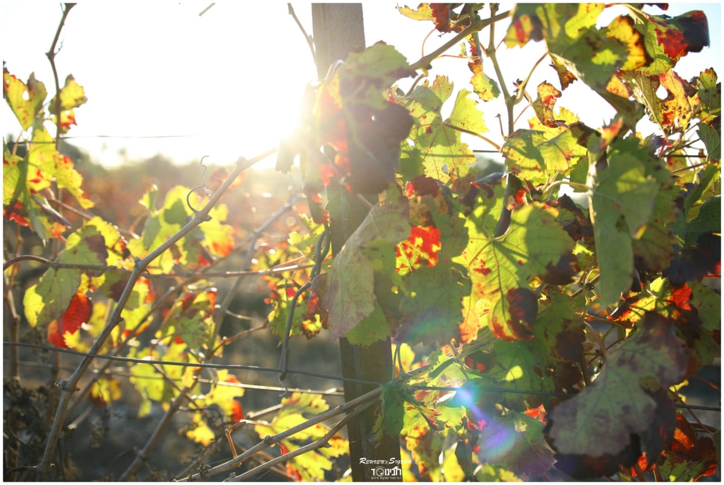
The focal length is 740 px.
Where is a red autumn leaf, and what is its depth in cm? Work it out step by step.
Location: (682, 33)
Edge pixels: (656, 34), (708, 32)
Span in the image = sqrt((708 - 656)**2 + (34 - 32)**2) = 52 px
Actual span ~ 5.1 cm
Depth = focal length * actual span / span in the image = 740 * 5.1 / 52 = 72.6 cm
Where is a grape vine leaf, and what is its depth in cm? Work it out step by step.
Location: (619, 212)
Edge pixels: (609, 304), (626, 138)
Span in the image = sqrt((626 - 609)**2 + (304 - 138)**2) = 167 px
Actual span ~ 13.8 cm
Depth = focal length * actual span / span in the image = 740 * 13.8 / 167 = 61.1 cm
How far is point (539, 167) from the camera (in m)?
0.691
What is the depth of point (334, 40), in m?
0.806
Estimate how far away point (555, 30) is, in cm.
63.6
